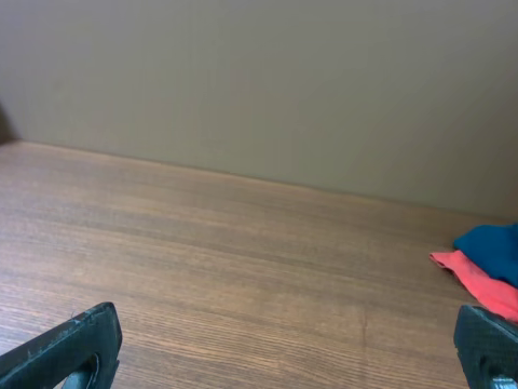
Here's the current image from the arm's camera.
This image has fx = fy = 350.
1. How far forward must the end effector still travel before its fingertips draw even with the red garment at pixel x=499, y=296? In m, please.
0.258
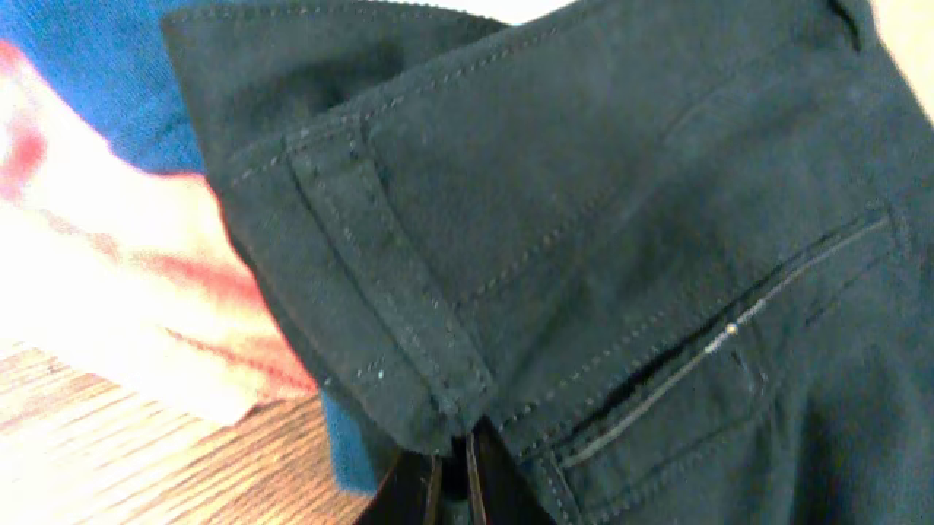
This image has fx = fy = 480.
2. How far forward must the end effector still travel before its fingertips draw even with the blue garment at pixel x=89, y=43? In m, please.
0.049
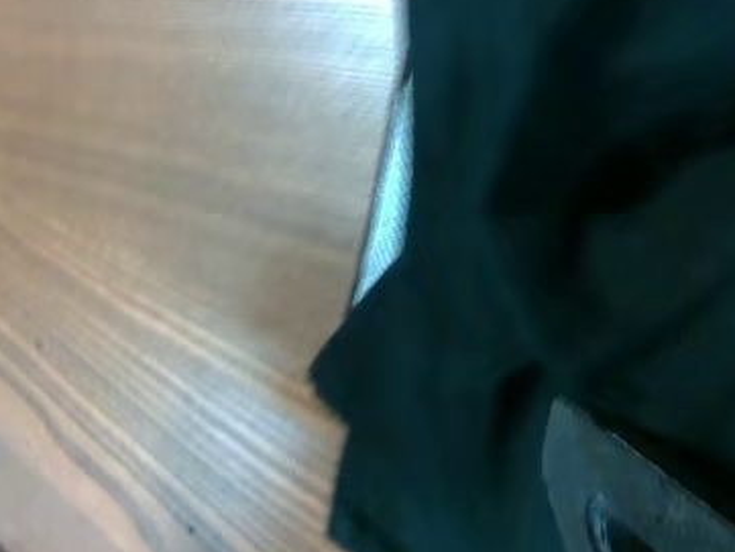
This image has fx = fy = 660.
3. How far forward must the end effector still travel before its fingertips draw even with the black garment at pixel x=668, y=261? In m, please.
0.067
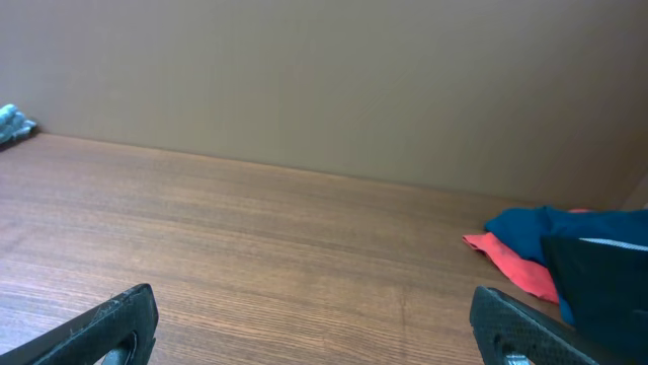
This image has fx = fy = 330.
4. How far forward must the end effector still travel before its fingertips draw even with the red garment at pixel x=524, y=272? In m, please.
0.260
